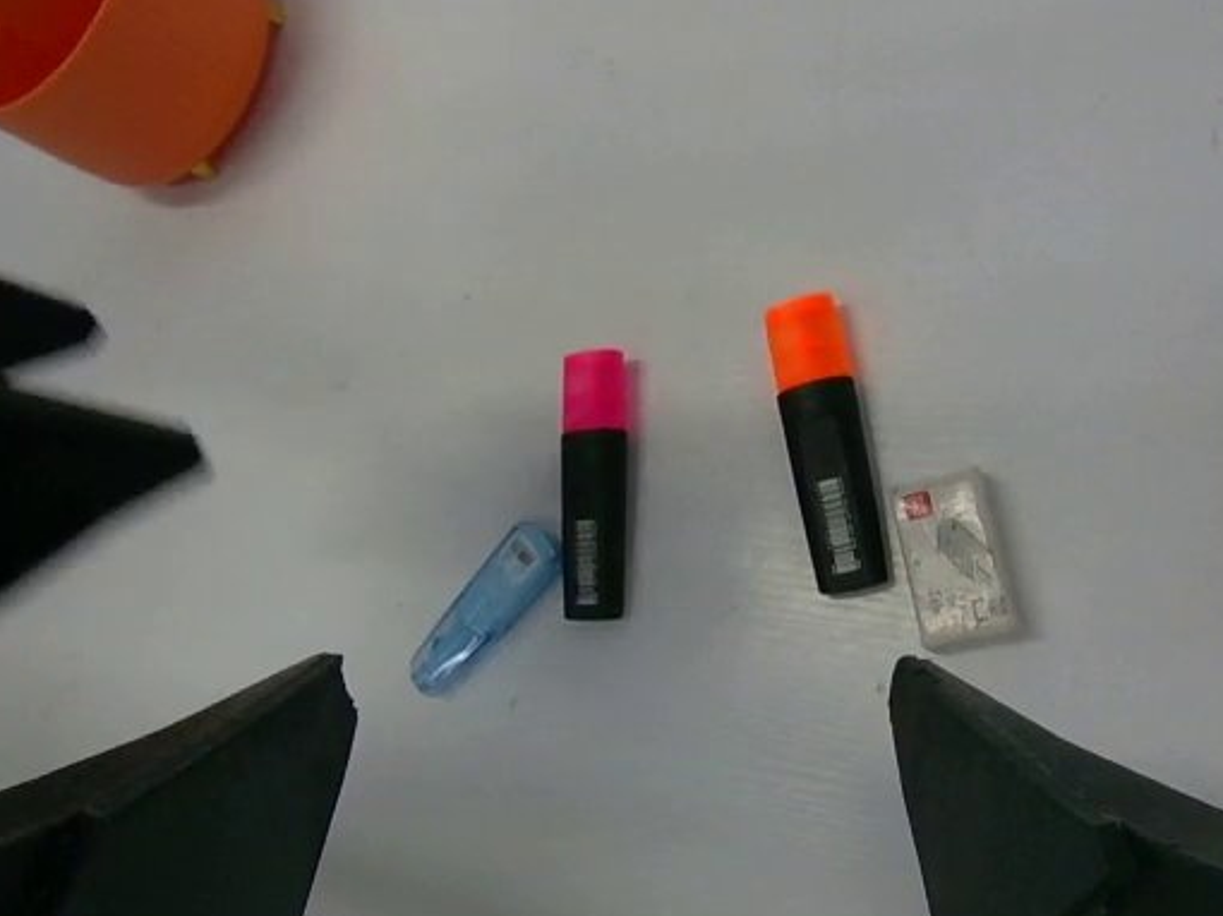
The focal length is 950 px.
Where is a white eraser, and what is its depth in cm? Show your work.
Pixel: (955, 557)
Edges: (934, 483), (974, 643)
Apparent span = sqrt((974 - 934)^2 + (643 - 483)^2) = 165 px
Real span: about 5.2 cm
Distance from the camera = focal length * real span / apparent span = 950 * 5.2 / 165 = 29.9 cm
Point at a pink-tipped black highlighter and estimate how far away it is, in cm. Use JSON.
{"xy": [595, 485], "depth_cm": 35.7}
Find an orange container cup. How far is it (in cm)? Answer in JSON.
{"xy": [106, 77], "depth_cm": 42.0}
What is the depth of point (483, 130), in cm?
42.4
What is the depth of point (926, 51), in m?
0.339
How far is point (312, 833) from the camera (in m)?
0.134
